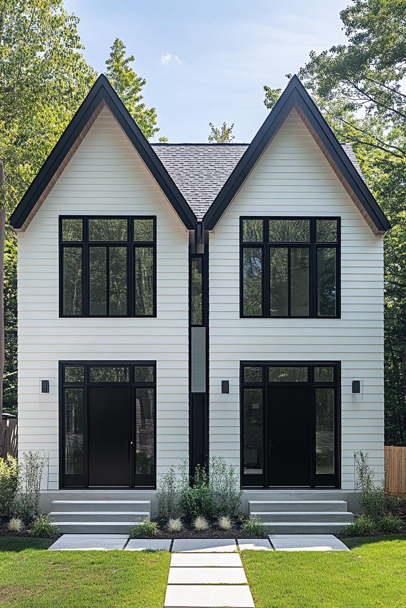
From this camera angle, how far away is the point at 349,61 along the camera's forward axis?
19.1 m

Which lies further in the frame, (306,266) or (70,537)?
(306,266)

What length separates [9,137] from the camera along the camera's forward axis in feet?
50.3

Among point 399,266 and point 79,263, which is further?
point 399,266

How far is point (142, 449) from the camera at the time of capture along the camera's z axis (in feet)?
38.0

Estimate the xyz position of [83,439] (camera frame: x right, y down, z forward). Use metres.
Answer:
(-2.57, 2.92, 11.57)

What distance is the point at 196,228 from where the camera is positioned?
11.5 metres

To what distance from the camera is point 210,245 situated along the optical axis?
11.8 m

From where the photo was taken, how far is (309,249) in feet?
39.2

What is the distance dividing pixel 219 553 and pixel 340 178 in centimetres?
804

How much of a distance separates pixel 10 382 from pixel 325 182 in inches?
674

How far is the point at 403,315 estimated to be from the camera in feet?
62.6

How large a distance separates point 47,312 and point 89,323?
94cm

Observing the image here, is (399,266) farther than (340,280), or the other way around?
(399,266)

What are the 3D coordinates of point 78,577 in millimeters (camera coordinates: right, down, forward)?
(-1830, 4016, 7871)

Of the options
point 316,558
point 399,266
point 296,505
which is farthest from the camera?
point 399,266

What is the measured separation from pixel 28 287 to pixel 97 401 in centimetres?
293

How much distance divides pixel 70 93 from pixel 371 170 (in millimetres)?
12078

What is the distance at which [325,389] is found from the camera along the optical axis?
11.9 metres

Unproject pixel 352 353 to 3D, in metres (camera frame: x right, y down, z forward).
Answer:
(3.30, 1.09, 11.86)

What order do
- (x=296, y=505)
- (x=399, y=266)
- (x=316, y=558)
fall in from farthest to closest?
(x=399, y=266), (x=296, y=505), (x=316, y=558)

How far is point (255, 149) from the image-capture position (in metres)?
11.5

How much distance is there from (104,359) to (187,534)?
3956 mm
